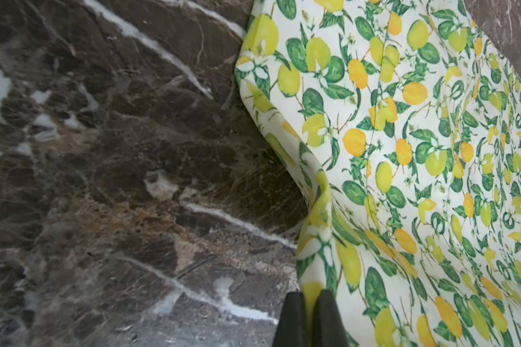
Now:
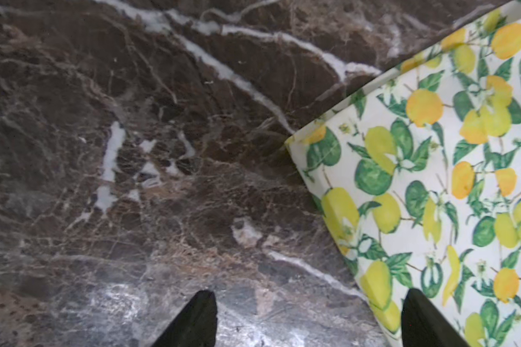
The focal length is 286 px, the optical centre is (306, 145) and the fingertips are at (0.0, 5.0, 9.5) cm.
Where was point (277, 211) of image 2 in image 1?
[193, 163]
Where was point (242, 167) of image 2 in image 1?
[153, 121]
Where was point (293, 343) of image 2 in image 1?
[218, 293]
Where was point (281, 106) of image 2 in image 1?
[190, 65]
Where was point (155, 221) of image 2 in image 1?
[52, 176]
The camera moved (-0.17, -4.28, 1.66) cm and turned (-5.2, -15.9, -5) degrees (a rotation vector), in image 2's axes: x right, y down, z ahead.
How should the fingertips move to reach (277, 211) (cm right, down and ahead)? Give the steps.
In image 1: (193, 163)
Lens distortion: small
With the camera's turn undone = (193, 163) rotated by (5.2, 15.9, 5) degrees = (278, 131)
Parallax in y = 131 - 211 = -80 px
Pixels from centre = 131 - 145 = -14 px
Depth = (focal length * move down - pixels from centre * move ahead) / parallax = (286 * (-4.28) - (-14) * 1.66) / (-80) = (-1224.08 - (-23.24)) / (-80) = -1200.84 / (-80) = 15.0 cm
Right of the camera ~ -1.5 cm
Down from the camera ~ 3.2 cm
From the fingertips = (right, down, depth) - fingertips = (-1.5, 3.2, 15.0) - (0.0, 5.0, 9.5) = (-1.5, -1.8, 5.5) cm
If I closed now, would that point be between the fingertips? no
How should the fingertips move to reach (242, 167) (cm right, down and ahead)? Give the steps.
In image 1: (153, 121)
Lens distortion: small
With the camera's turn undone = (153, 121) rotated by (5.2, 15.9, 5) degrees = (246, 89)
Parallax in y = 89 - 167 = -78 px
Pixels from centre = 89 - 145 = -56 px
Depth = (focal length * move down - pixels from centre * move ahead) / parallax = (286 * (-4.28) - (-56) * 1.66) / (-78) = (-1224.08 - (-92.96)) / (-78) = -1131.12 / (-78) = 14.5 cm
Right of the camera = (x - centre x) * depth / focal length = (242 - 306) * 14.5 / 286 = -3.2 cm
Down from the camera = (y - centre y) * depth / focal length = (167 - 145) * 14.5 / 286 = 1.1 cm
From the fingertips = (right, down, depth) - fingertips = (-3.2, 1.1, 14.5) - (0.0, 5.0, 9.5) = (-3.2, -3.9, 5.0) cm
If I closed now, would that point be between the fingertips? no
